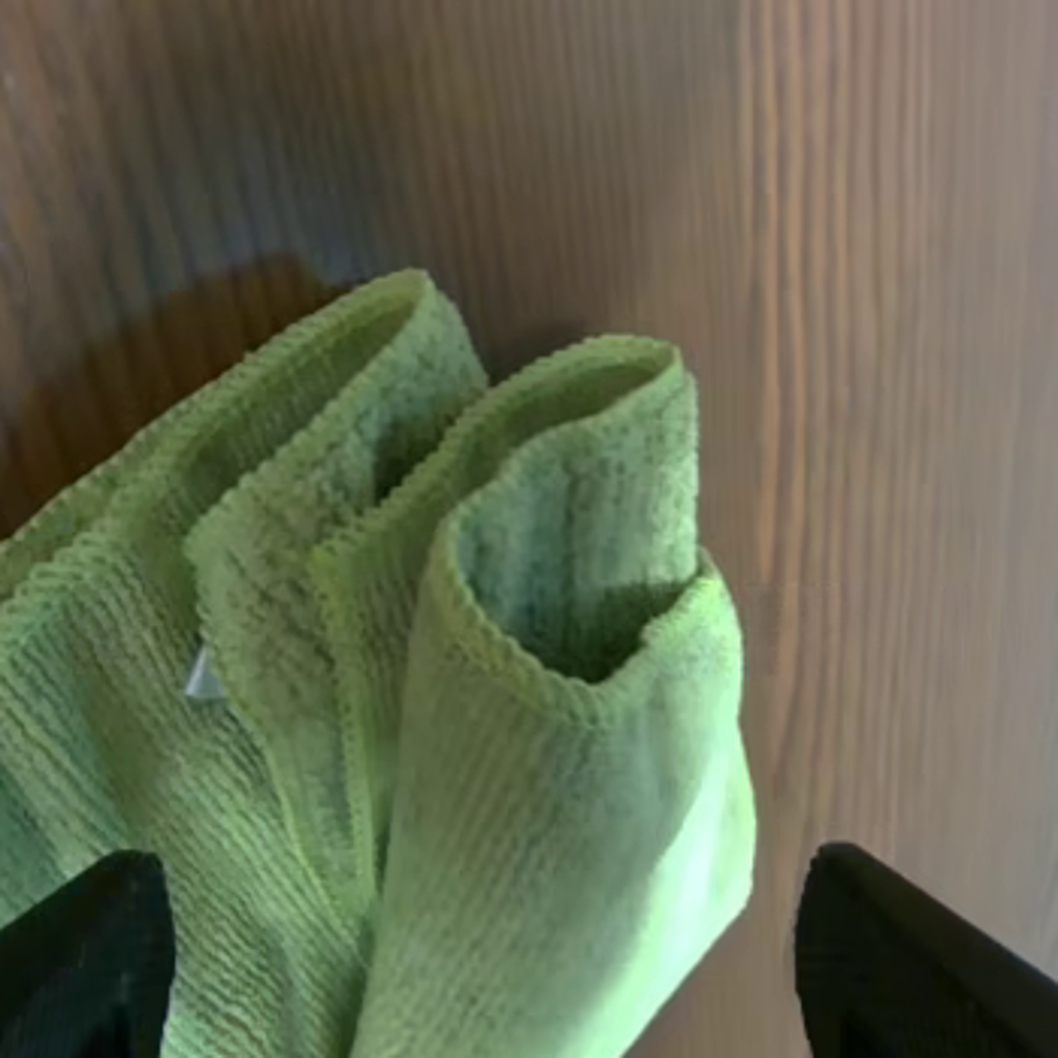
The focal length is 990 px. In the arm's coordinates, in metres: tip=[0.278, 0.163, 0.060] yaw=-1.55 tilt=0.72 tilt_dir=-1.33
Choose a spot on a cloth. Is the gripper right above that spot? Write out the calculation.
Cloth: pixel (442, 817)
Spot straight below the gripper: (227, 714)
Offset right in the image ≈ 0.018 m
Offset up in the image ≈ -0.010 m
Image right, in the arm's axes = (cos(yaw), sin(yaw)) = (cos(-1.55), sin(-1.55)) = (0.021, -1.000)
Image up, in the arm's axes = (-sin(yaw), cos(yaw)) = (1.000, 0.021)
Move = offset right × image right + offset up × image up = 0.018 × (0.021, -1.000) + (-0.010) × (1.000, 0.021) = (-0.010, -0.018) m
Goal = tip + move = (0.278, 0.163) + (-0.010, -0.018) = (0.268, 0.145) m
Distance to move = √((-0.010)² + (-0.018)²) = 0.021 m
Lined up (within 0.02 m)? 0.021 ≥ 0.02, so no
